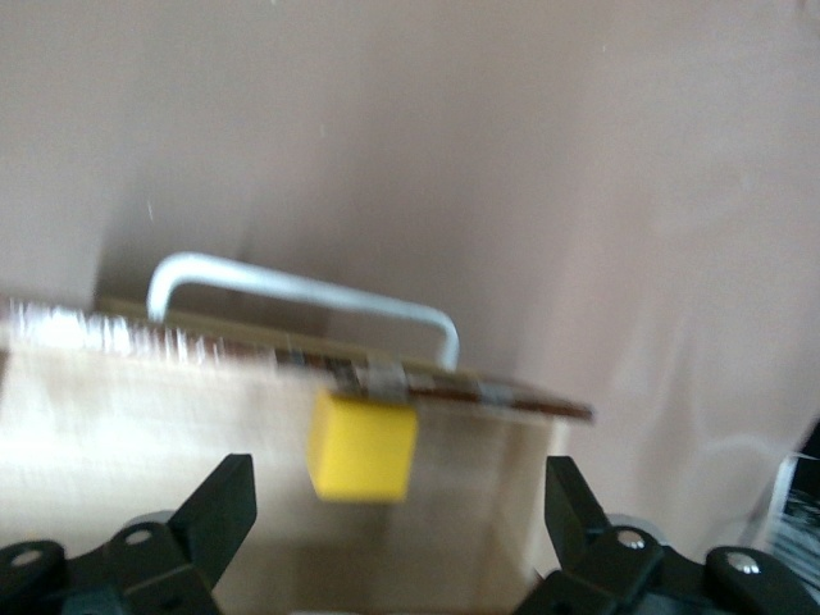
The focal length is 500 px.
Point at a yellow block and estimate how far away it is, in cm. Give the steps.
Pixel: (365, 443)
Edge pixels: (308, 443), (412, 460)
Span in the image = √((412 − 308)² + (460 − 443)²) = 105 px
Real span ≈ 6.0 cm
Depth = focal length × real span / span in the image = 500 × 6.0 / 105 = 28.6 cm
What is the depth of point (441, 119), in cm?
43.2
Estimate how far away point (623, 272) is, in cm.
51.1
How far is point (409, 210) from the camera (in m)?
0.432
